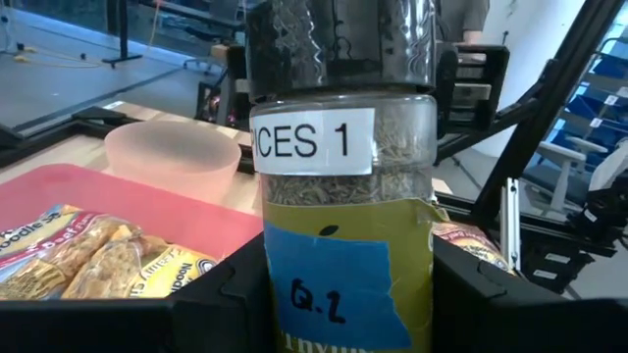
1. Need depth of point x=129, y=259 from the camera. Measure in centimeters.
26.0cm.
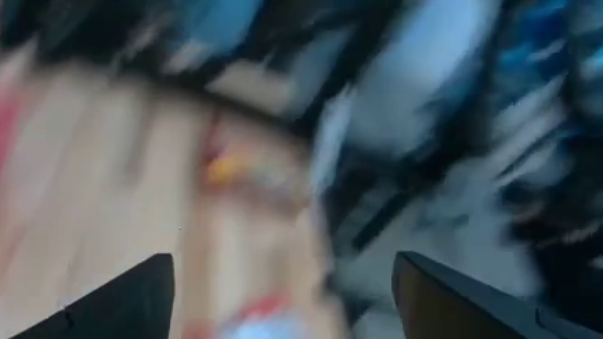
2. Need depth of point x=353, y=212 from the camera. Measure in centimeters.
81.1cm.
